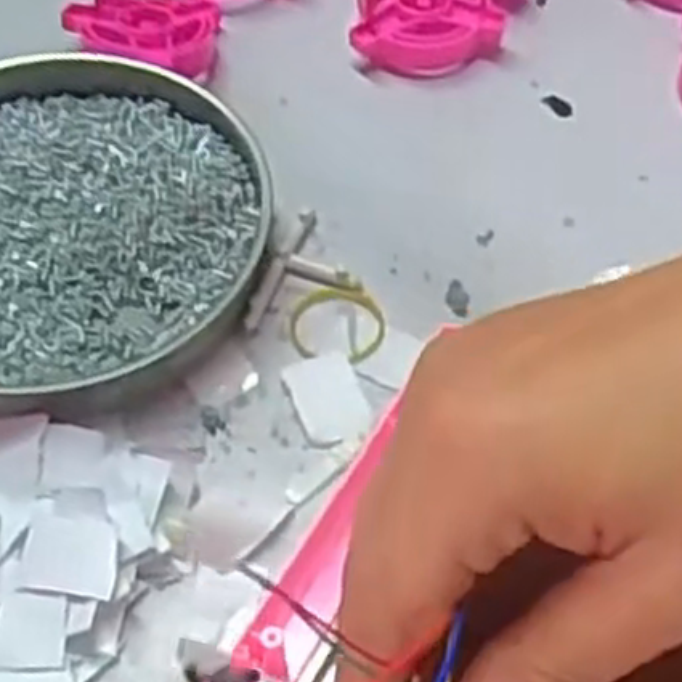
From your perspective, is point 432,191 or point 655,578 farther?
point 432,191

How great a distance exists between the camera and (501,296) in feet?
1.251

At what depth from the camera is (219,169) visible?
0.387m

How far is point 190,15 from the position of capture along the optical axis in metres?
0.441

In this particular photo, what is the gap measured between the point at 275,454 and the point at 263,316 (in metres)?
0.048

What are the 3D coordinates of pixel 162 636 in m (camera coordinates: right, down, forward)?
(-0.048, 0.079, 0.313)

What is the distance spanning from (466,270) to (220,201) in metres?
0.081

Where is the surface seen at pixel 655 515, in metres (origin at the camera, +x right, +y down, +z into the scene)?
(0.054, 0.030, 0.202)

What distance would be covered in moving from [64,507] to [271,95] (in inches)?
7.20

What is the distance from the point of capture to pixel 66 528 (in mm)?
314

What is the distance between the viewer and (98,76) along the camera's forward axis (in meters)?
0.414

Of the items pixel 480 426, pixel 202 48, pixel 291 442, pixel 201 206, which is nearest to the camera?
pixel 480 426

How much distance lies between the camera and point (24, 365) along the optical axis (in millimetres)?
354

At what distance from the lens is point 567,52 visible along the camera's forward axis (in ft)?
1.463

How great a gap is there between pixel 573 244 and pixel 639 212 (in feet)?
0.087

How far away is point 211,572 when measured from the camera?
32.2 centimetres

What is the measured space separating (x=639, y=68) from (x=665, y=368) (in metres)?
0.268

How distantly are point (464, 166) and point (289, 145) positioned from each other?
61 mm

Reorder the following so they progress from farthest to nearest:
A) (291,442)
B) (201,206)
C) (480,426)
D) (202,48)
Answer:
(202,48) → (201,206) → (291,442) → (480,426)

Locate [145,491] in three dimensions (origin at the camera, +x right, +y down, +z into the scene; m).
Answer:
(-0.053, 0.041, 0.321)

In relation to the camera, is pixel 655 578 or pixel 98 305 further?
pixel 98 305

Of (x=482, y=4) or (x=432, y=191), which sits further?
(x=482, y=4)

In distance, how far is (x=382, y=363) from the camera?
36.1 cm
